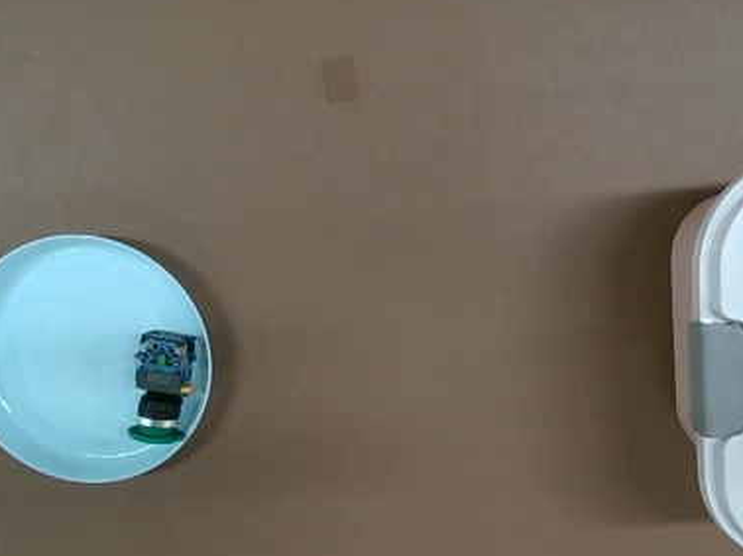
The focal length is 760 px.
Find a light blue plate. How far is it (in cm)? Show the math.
Location: (54, 319)
Opposite edges: (83, 236), (83, 482)
Apparent size = 482 − 236 = 246 px
True size ≈ 18.3 cm
Depth = focal length × true size ÷ apparent size = 760 × 18.3 ÷ 246 = 56.5 cm
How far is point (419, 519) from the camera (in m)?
0.592
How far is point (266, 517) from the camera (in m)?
0.590
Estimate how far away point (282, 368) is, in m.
0.570
